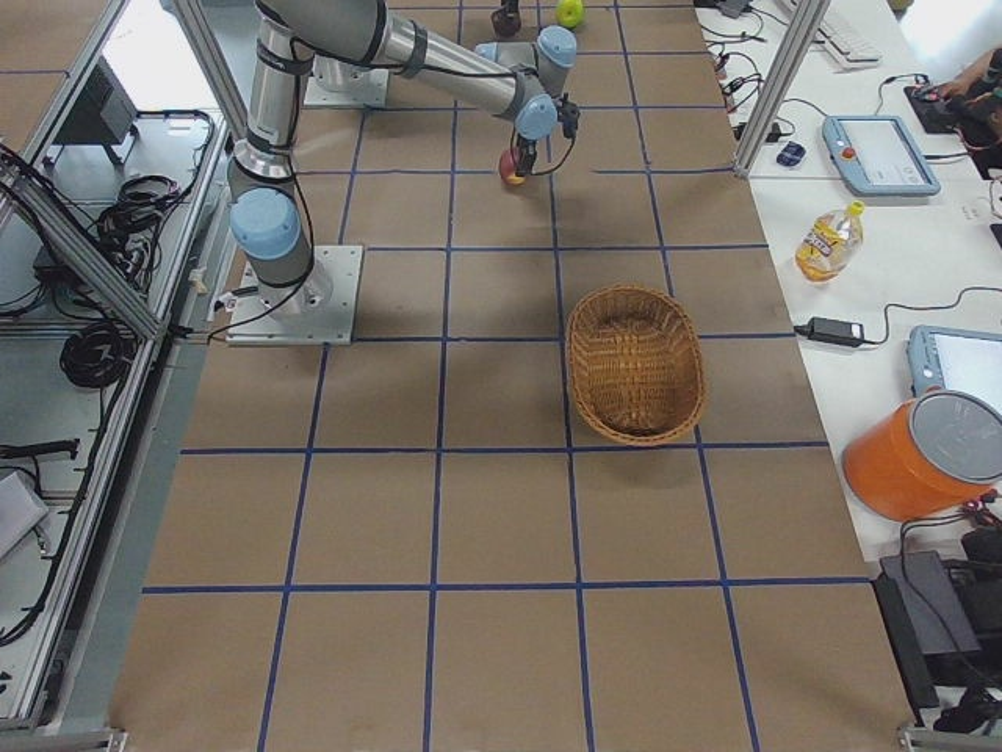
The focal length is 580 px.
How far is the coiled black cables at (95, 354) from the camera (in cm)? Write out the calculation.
Endpoints: (80, 385), (110, 323)
Real size: about 22.0 cm
Size in pixels = sqrt((110 - 80)^2 + (385 - 323)^2) = 69 px
Depth = focal length * real size / size in pixels = 580 * 22.0 / 69 = 184.9 cm
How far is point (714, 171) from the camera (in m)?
1.407
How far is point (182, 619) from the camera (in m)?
0.921
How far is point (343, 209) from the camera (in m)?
1.355
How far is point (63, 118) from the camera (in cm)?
153.8
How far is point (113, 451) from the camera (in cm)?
176.4
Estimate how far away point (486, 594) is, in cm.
93.8
